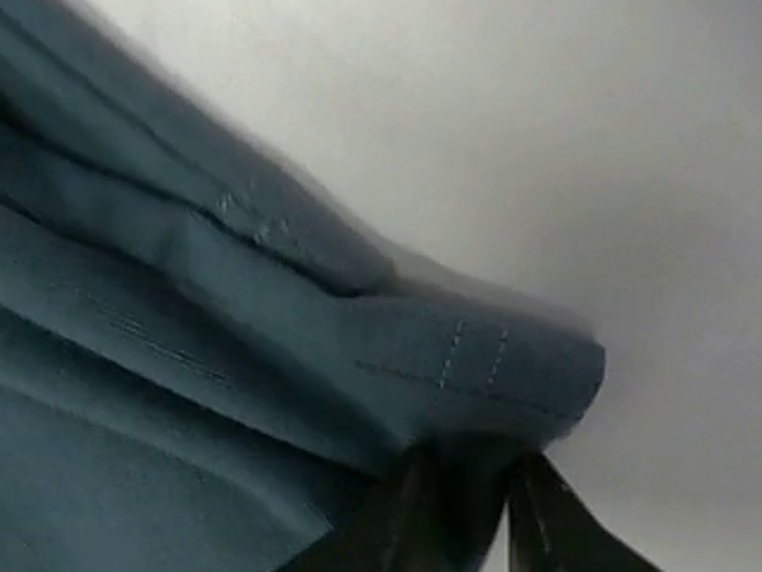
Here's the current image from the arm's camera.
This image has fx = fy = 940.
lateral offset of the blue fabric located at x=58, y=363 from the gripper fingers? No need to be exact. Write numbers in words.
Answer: left: sixty millimetres
